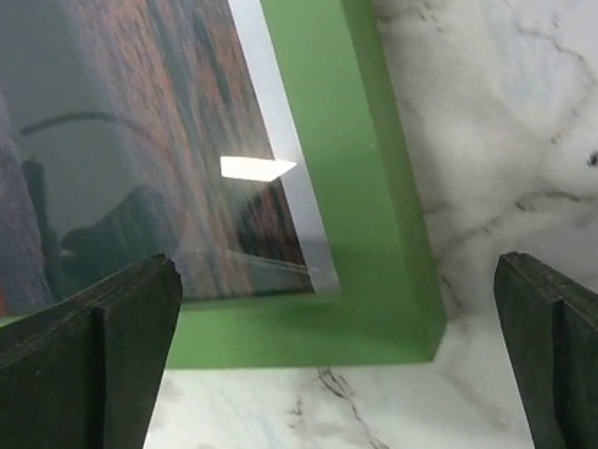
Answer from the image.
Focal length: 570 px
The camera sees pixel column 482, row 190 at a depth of 144 mm.
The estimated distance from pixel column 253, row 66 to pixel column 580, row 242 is 96 mm.
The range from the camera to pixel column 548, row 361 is 110 mm.
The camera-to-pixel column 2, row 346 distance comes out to 93 mm.
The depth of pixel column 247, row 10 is 148 mm.
